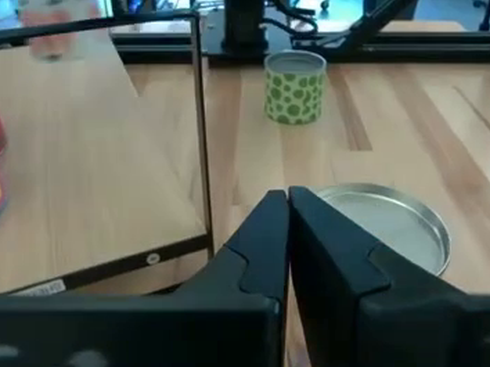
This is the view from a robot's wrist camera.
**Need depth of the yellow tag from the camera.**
not in view

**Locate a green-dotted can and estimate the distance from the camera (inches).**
[296, 87], 17.7in

